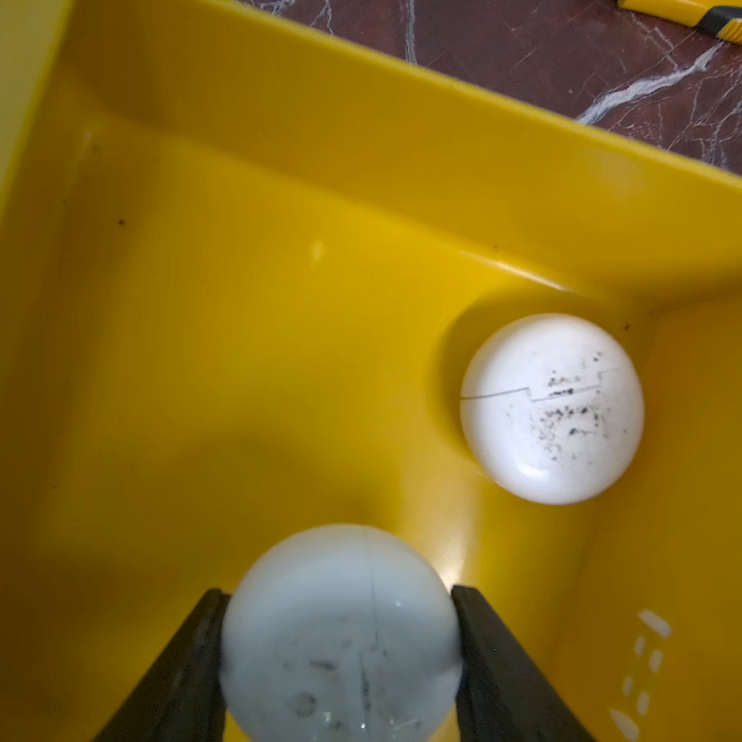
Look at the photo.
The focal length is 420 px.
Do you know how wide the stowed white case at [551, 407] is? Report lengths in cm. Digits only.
4.7
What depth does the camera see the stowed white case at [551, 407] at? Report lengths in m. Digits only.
0.109
